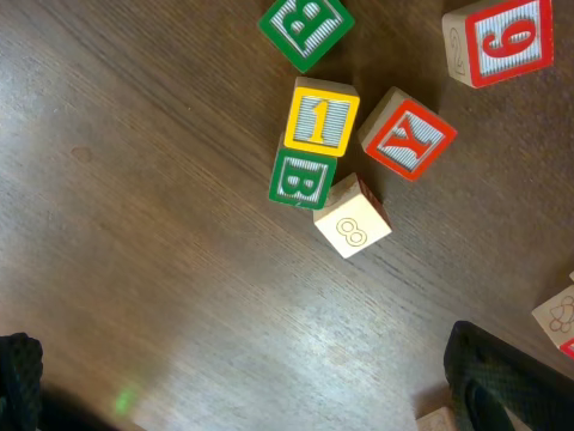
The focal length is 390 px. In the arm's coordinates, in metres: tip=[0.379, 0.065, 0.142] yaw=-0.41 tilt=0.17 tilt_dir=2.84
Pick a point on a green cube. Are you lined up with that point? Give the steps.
Green cube: at (304, 169)
Where the gripper would land: (269, 175)
Error right in the picture ~ 0.018 m
Error up in the picture ~ 0.004 m
Picture right, in the arm's axes = (cos(yaw), sin(yaw)) = (cos(-0.41), sin(-0.41)) = (0.917, -0.399)
Picture up, in the arm's axes = (-sin(yaw), cos(yaw)) = (0.399, 0.917)
Move = error right * picture right + error up * picture up = 0.018 * (0.917, -0.399) + 0.004 * (0.399, 0.917) = (0.018, -0.004) m
Goal = tip + move = (0.379, 0.065) + (0.018, -0.004) = (0.397, 0.061) m
Length of the move = sqrt(0.018**2 + (-0.004)**2) = 0.018 m
Lined up (within 0.02 m)? 0.018 < 0.02, so yes
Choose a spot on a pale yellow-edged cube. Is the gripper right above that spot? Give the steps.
Pale yellow-edged cube: at (352, 222)
Where the gripper would land: (269, 175)
Error right in the picture ~ 0.046 m
Error up in the picture ~ -0.023 m
Picture right, in the arm's axes = (cos(yaw), sin(yaw)) = (cos(-0.41), sin(-0.41)) = (0.917, -0.399)
Picture up, in the arm's axes = (-sin(yaw), cos(yaw)) = (0.399, 0.917)
Move = error right * picture right + error up * picture up = 0.046 * (0.917, -0.399) + (-0.023) * (0.399, 0.917) = (0.033, -0.039) m
Goal = tip + move = (0.379, 0.065) + (0.033, -0.039) = (0.412, 0.026) m
Length of the move = sqrt(0.033**2 + (-0.039)**2) = 0.051 m
Lined up (within 0.02 m)? 0.051 >= 0.02, so no
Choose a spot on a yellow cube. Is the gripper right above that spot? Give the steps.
Yellow cube: at (324, 101)
Where the gripper would land: (269, 175)
Error right in the picture ~ 0.024 m
Error up in the picture ~ 0.039 m
Picture right, in the arm's axes = (cos(yaw), sin(yaw)) = (cos(-0.41), sin(-0.41)) = (0.917, -0.399)
Picture up, in the arm's axes = (-sin(yaw), cos(yaw)) = (0.399, 0.917)
Move = error right * picture right + error up * picture up = 0.024 * (0.917, -0.399) + 0.039 * (0.399, 0.917) = (0.038, 0.026) m
Goal = tip + move = (0.379, 0.065) + (0.038, 0.026) = (0.417, 0.091) m
Length of the move = sqrt(0.038**2 + 0.026**2) = 0.046 m
Lined up (within 0.02 m)? 0.046 >= 0.02, so no
